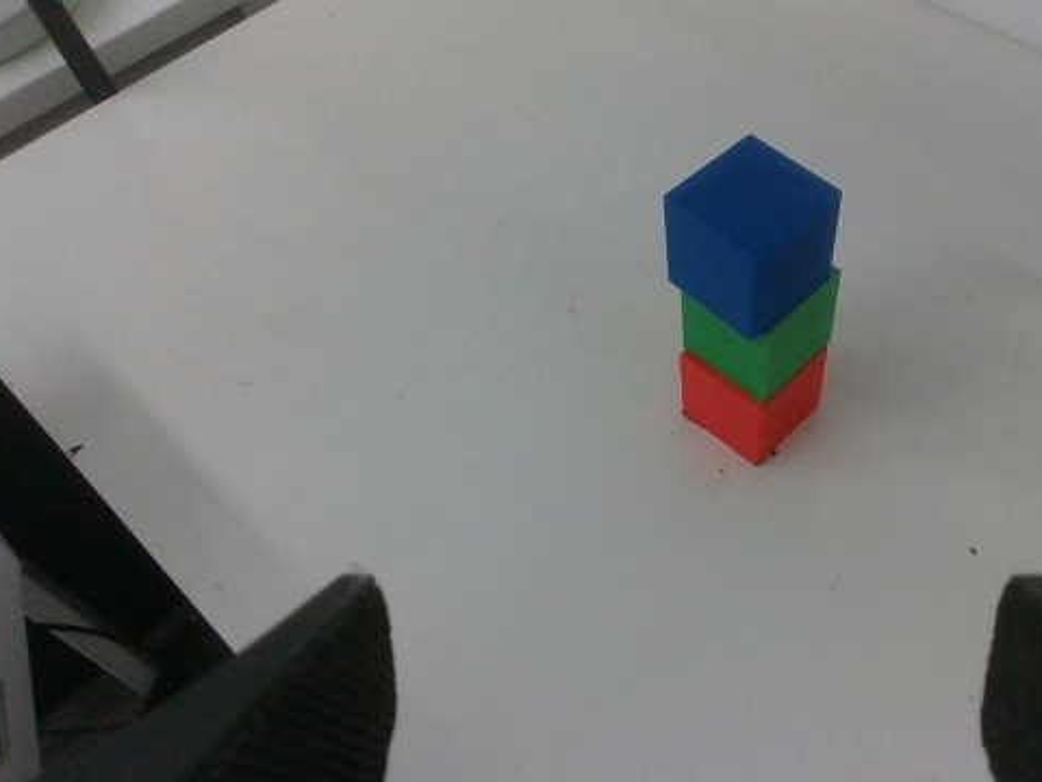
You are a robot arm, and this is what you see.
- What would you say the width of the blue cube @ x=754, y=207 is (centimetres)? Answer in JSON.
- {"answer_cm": 6.9}
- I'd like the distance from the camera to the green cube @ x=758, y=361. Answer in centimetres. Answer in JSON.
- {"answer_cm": 41.7}
